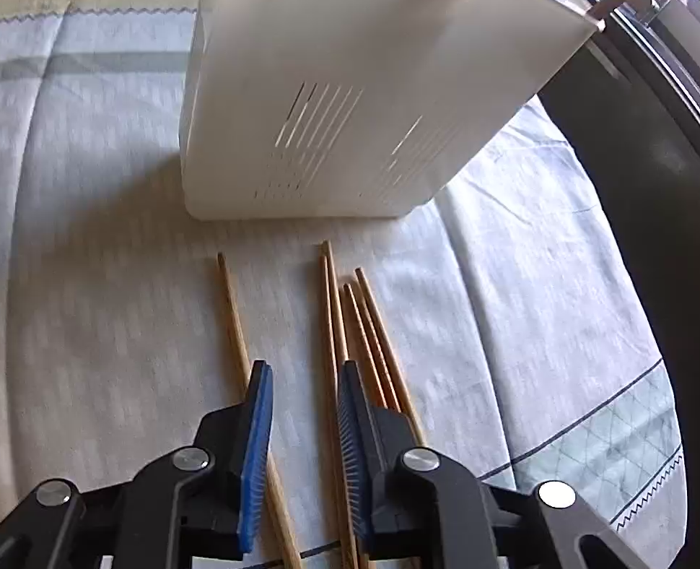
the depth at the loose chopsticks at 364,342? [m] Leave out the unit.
0.214
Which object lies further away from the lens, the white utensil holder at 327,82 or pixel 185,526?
white utensil holder at 327,82
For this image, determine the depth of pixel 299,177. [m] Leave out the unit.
0.189
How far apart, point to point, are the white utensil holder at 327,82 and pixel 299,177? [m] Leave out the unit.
0.057
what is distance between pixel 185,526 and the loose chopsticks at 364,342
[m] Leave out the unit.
0.156
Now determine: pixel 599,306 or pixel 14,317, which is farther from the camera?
pixel 599,306
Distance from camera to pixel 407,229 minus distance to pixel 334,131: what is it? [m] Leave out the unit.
0.094
